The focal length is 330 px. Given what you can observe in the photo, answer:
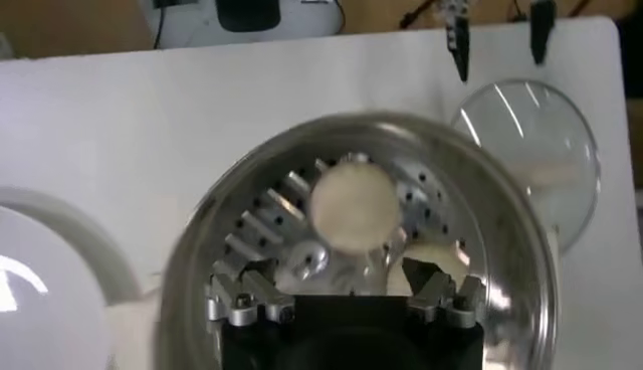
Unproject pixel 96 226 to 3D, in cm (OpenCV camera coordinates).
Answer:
(-26.6, 4.7, 38.0)

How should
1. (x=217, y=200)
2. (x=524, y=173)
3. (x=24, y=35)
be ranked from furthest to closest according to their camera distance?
1. (x=24, y=35)
2. (x=524, y=173)
3. (x=217, y=200)

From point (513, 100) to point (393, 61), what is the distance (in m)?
0.20

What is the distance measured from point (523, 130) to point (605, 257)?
26.1cm

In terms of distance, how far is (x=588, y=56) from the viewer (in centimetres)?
52.2

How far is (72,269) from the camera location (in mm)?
363

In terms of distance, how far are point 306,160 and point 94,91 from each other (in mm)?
282

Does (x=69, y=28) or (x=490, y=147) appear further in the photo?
(x=69, y=28)

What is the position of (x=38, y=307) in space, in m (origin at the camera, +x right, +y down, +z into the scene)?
(-0.320, 0.134, 0.364)

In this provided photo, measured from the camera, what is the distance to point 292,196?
11.27 inches

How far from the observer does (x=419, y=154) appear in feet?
0.98

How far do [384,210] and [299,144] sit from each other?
90 mm

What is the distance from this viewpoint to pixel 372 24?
3.850ft

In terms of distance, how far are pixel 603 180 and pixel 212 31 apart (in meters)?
0.94

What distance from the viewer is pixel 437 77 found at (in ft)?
1.55

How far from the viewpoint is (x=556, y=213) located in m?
0.52

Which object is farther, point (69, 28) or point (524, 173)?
point (69, 28)

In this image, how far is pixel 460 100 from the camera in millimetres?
481

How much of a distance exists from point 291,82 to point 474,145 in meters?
0.27

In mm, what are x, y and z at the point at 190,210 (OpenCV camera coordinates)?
(-165, 30, 402)

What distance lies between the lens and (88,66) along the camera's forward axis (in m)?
0.38

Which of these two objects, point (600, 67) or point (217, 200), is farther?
point (600, 67)

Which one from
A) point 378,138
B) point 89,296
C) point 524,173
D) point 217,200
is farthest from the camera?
point 524,173
